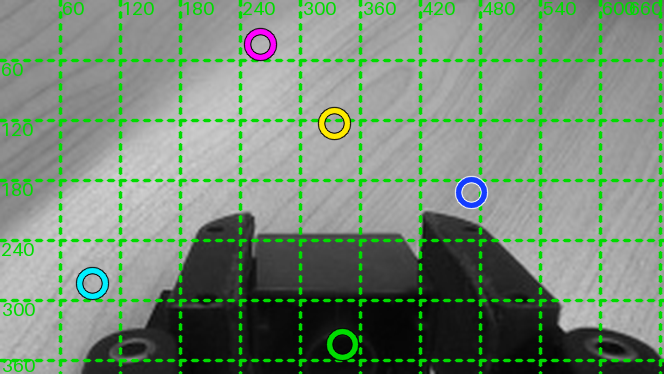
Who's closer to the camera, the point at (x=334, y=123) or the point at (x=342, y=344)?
The point at (x=342, y=344) is closest.
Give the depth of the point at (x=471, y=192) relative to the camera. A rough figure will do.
It's about 15 centimeters away.
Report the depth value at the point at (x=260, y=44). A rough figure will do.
Looks like 16 centimeters.
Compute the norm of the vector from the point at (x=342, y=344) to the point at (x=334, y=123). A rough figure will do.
It's about 8 centimeters.
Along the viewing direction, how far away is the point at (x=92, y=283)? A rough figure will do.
That's 12 centimeters.
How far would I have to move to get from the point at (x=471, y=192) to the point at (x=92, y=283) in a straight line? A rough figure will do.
Somewhere around 10 centimeters.
